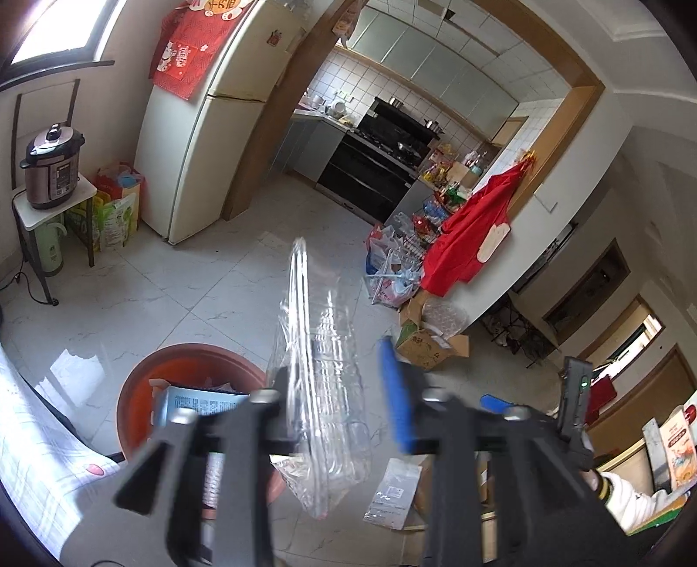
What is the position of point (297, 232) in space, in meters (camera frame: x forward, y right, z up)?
(2.095, -0.410, 0.378)

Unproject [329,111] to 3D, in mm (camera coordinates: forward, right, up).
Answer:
(2696, -236, 1964)

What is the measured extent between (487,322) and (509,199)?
1.886 m

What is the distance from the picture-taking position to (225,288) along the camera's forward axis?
1.315 meters

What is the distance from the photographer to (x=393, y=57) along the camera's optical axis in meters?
2.174

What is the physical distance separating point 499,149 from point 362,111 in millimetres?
1682

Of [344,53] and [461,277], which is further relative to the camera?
[344,53]

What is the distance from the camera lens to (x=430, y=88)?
2309 mm

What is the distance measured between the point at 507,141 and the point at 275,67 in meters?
2.220

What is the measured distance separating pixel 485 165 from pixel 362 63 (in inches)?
75.44

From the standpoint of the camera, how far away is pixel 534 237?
1.398m

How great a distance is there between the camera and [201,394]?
323 millimetres

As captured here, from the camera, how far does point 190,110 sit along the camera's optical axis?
0.853m

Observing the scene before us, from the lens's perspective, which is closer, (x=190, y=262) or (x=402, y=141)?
(x=190, y=262)

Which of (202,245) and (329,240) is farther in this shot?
(329,240)

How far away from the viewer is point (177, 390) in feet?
1.012

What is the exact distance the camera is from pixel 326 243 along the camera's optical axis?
2.202 meters

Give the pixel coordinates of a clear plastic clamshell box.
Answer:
(323, 375)
